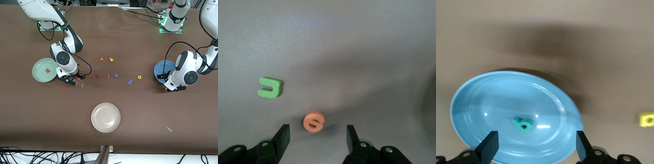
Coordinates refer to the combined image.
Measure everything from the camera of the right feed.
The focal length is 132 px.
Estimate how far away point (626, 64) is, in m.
0.168
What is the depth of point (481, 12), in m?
0.148
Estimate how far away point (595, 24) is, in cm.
14.8
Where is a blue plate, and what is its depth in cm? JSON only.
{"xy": [487, 99], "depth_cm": 20.1}
